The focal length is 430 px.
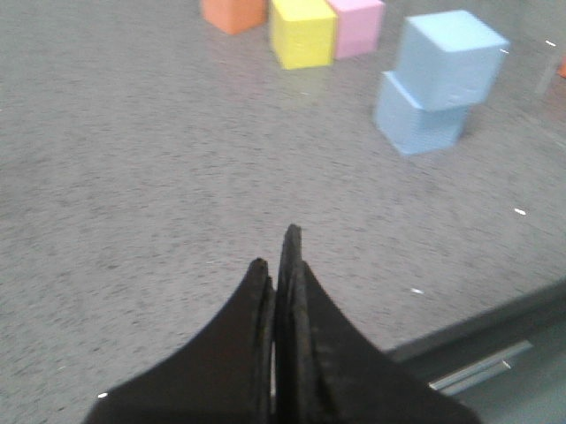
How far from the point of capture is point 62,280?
1.056ft

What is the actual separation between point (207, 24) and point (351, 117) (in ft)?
0.858

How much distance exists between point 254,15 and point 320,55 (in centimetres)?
12.3

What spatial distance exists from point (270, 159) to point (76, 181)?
0.175m

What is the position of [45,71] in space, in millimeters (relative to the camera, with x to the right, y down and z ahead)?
(-273, -138, 501)

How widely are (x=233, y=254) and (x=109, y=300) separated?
95 mm

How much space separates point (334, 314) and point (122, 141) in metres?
0.385

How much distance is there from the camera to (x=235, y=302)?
0.094 meters

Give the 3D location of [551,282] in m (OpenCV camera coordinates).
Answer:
(0.209, 0.070, 0.341)

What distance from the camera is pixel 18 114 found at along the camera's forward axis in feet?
1.470

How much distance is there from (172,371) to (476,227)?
35.8 cm

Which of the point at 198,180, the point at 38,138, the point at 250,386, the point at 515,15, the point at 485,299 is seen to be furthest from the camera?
the point at 515,15

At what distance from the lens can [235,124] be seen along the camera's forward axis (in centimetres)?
45.2

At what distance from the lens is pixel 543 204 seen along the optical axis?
39.6cm

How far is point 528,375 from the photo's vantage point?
292mm

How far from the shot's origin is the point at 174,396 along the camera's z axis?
0.187 ft

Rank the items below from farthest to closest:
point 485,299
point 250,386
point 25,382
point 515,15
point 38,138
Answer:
point 515,15 → point 38,138 → point 485,299 → point 25,382 → point 250,386

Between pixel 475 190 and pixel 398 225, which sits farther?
pixel 475 190

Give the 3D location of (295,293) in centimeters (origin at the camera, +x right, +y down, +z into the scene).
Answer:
(0.3, 2.3, 9.7)

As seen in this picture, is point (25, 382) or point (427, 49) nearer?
point (25, 382)

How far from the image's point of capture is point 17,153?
0.409m

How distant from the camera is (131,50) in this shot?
0.539 m

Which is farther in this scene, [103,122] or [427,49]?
[103,122]
